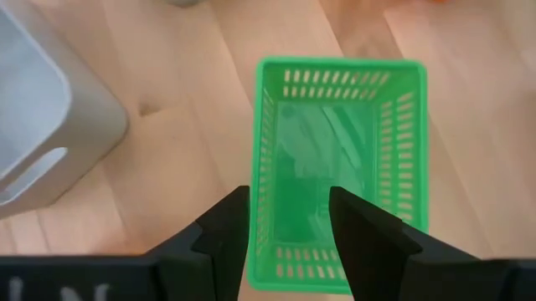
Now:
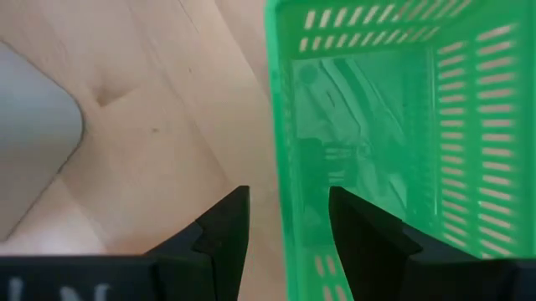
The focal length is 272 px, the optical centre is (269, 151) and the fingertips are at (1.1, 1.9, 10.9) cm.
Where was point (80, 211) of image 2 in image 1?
[111, 192]
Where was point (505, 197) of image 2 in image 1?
[409, 207]
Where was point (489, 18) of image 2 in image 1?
[402, 87]
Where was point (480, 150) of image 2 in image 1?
[398, 175]
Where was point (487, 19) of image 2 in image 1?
[401, 88]
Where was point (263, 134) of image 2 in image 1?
[251, 149]
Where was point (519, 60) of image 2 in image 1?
[415, 115]
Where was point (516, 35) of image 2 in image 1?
[414, 99]
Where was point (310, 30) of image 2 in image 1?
[288, 82]
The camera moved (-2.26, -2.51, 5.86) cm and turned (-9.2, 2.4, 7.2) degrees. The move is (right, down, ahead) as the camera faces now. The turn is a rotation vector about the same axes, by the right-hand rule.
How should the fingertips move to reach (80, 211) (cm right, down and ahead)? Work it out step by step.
Match in image 1: (111, 192)
Lens distortion: small
Without the rotation = (111, 192) rotated by (9.2, -2.4, -7.2) degrees = (102, 169)
Shift in y = 169 - 211 = -42 px
Pixels from centre = 169 - 151 = 18 px
Depth = (focal length · move down - pixels from centre · move ahead) / shift = (272 · (-2.51) - 18 · 5.86) / (-42) = (-682.72 - 105.48) / (-42) = -788.2 / (-42) = 18.8 cm
Right of the camera = (x - centre x) · depth / focal length = (80 - 269) · 18.8 / 272 = -13.1 cm
Down from the camera = (y - centre y) · depth / focal length = (211 - 151) · 18.8 / 272 = 4.1 cm
From the fingertips = (right, down, depth) - fingertips = (-13.1, 4.1, 18.8) - (1.1, 1.9, 10.9) = (-14.2, 2.2, 7.9) cm
Between the fingers? no
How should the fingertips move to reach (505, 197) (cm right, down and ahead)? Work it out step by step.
Match in image 1: (409, 207)
Lens distortion: small
Without the rotation = (409, 207) rotated by (9.2, -2.4, -7.2) degrees = (396, 145)
Shift in x = 396 - 505 = -109 px
Pixels from centre = 396 - 269 = 127 px
Depth = (focal length · move right - pixels from centre · move ahead) / shift = (272 · (-2.26) - 127 · 5.86) / (-109) = (-614.72 - 744.22) / (-109) = -1358.94 / (-109) = 12.5 cm
Right of the camera ≈ 11.0 cm
Down from the camera ≈ 2.1 cm
From the fingertips = (right, down, depth) - fingertips = (11.0, 2.1, 12.5) - (1.1, 1.9, 10.9) = (9.9, 0.2, 1.6) cm
Between the fingers? no
